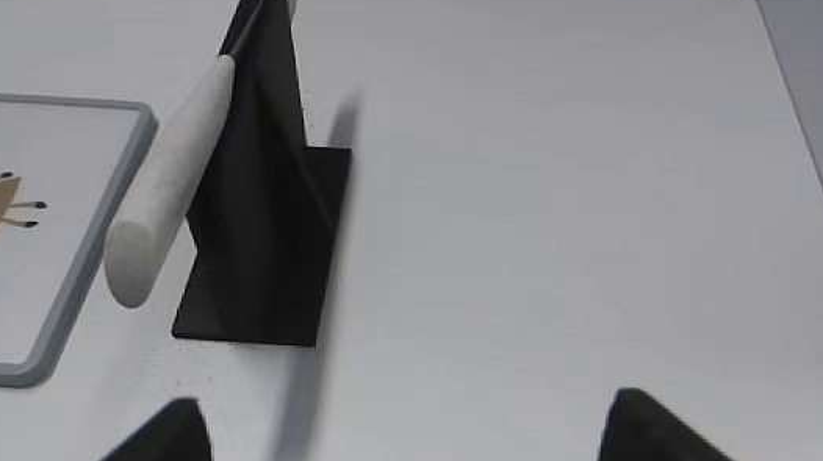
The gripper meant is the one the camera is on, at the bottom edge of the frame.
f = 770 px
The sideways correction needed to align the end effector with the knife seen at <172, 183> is 3.3 in left.
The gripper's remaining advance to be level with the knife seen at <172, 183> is 7.0 in.
